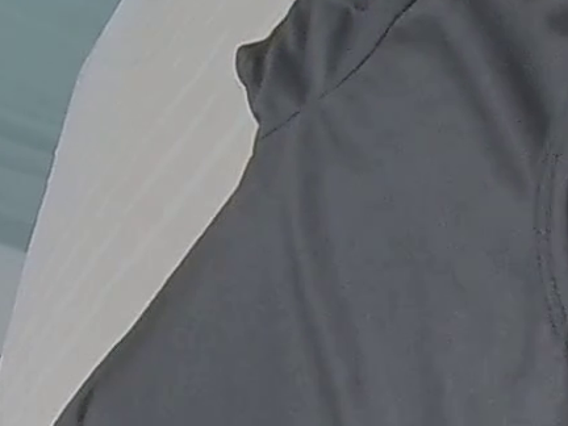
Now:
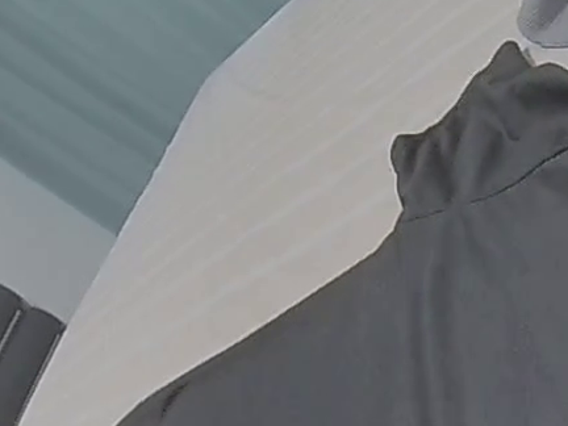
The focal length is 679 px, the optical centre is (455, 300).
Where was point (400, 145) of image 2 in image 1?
[244, 56]
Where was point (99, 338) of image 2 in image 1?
[24, 364]
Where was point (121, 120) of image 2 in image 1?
[14, 139]
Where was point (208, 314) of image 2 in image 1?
[105, 308]
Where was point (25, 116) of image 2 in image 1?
out of view
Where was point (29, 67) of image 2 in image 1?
out of view
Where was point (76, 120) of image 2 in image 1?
out of view
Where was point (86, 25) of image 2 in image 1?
out of view
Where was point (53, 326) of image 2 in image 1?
out of view
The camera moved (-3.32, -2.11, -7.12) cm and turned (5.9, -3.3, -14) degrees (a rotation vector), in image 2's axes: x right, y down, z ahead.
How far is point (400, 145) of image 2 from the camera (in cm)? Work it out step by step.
In image 1: (244, 56)
Lens distortion: too large to triangulate
Depth by eye ≈ 50.1 cm
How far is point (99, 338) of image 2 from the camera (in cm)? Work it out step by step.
In image 1: (24, 364)
Lens distortion: too large to triangulate
Depth by eye ≈ 95.5 cm
